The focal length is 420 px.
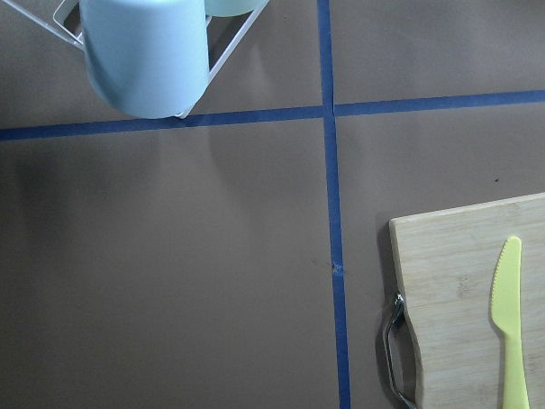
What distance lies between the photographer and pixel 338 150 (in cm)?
35.0

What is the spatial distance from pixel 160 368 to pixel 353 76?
298mm

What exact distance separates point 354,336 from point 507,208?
0.163 m

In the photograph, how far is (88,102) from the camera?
0.355 m

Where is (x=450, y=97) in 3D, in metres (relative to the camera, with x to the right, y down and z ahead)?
(0.146, -0.088, 0.344)

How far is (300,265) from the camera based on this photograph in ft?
1.167

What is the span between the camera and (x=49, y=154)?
0.358 m

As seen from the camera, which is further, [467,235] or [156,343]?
[156,343]

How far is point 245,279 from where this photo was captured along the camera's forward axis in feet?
1.174

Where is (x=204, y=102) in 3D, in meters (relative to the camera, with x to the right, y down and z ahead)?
(-0.057, -0.085, 0.352)

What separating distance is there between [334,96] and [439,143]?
3.73 inches

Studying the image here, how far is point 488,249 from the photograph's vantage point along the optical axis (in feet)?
1.106

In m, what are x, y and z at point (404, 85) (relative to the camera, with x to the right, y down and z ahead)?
(0.109, -0.098, 0.345)

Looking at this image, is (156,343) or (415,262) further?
(156,343)

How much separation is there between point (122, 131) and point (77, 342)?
187 mm

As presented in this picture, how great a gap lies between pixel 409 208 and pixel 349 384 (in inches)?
6.29

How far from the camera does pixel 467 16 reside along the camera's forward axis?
1.116ft

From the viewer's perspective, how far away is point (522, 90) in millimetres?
341

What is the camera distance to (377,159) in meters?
0.349

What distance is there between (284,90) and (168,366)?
0.841ft
